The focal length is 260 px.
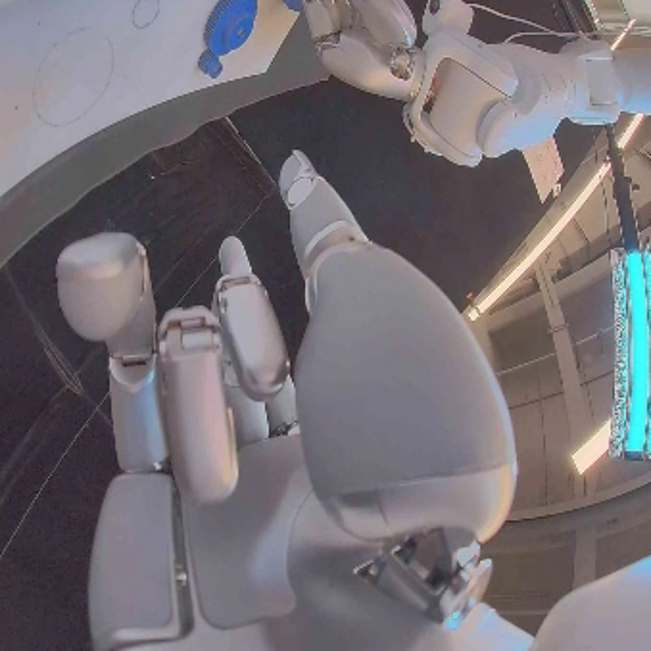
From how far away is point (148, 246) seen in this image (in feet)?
2.071

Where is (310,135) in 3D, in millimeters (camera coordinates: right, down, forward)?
(-55, -582, 879)

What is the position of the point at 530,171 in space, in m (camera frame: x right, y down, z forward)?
(0.968, -0.531, 0.893)

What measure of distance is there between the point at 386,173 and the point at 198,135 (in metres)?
0.731

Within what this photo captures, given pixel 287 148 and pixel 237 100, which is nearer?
pixel 237 100

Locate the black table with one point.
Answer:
(112, 223)

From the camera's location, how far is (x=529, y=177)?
909 millimetres

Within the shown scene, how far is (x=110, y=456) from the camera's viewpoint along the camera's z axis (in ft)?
1.643

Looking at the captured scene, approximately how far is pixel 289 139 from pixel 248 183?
21.6 centimetres

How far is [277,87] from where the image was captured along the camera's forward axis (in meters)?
0.420

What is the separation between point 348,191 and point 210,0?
869 millimetres

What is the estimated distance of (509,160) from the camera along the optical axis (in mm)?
882

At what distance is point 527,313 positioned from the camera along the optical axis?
228.6 cm

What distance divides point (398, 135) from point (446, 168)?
0.753ft

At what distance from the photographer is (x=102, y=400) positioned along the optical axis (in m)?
0.507

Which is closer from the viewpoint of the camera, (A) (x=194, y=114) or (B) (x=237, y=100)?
(A) (x=194, y=114)

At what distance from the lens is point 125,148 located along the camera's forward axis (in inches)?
7.59
